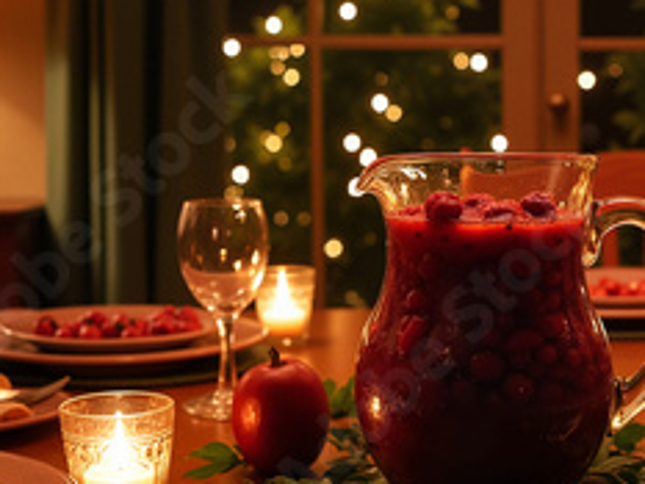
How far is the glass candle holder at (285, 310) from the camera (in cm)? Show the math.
Edges: (285, 264), (285, 345)
True size: about 9.8 cm
Size in pixels = 345 - 264 = 81 px
Focal length: about 1320 px
Depth = focal length * true size / size in pixels = 1320 * 9.8 / 81 = 159.7 cm
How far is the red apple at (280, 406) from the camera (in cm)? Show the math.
Edges: (272, 348), (272, 477)
True size: about 9.7 cm
Size in pixels = 477 - 348 = 129 px
Depth = focal length * true size / size in pixels = 1320 * 9.7 / 129 = 99.3 cm
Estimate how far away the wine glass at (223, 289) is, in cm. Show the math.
Edges: (223, 197), (223, 421)
True size: about 21.3 cm
Size in pixels = 421 - 197 = 224 px
Depth = focal length * true size / size in pixels = 1320 * 21.3 / 224 = 125.5 cm
